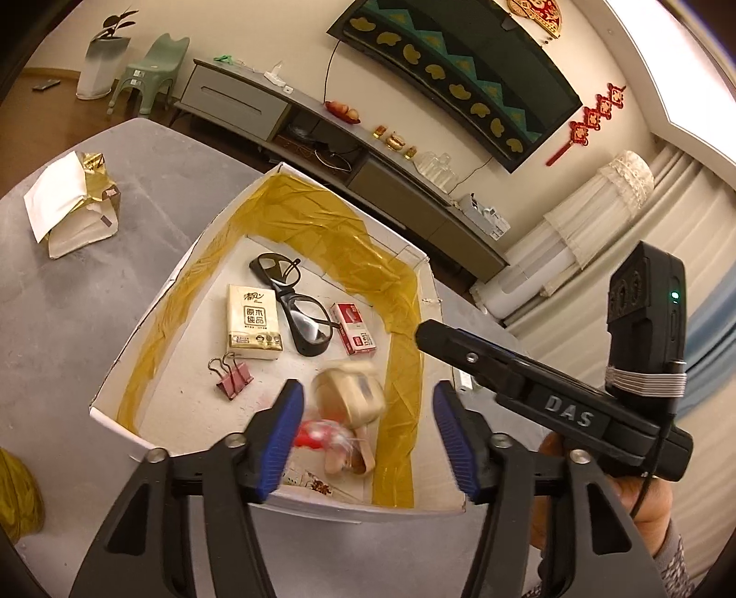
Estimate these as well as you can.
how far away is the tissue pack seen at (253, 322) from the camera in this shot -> Around 258mm.
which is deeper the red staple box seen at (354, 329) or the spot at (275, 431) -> The red staple box seen at (354, 329).
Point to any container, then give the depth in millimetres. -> (138, 331), 104mm
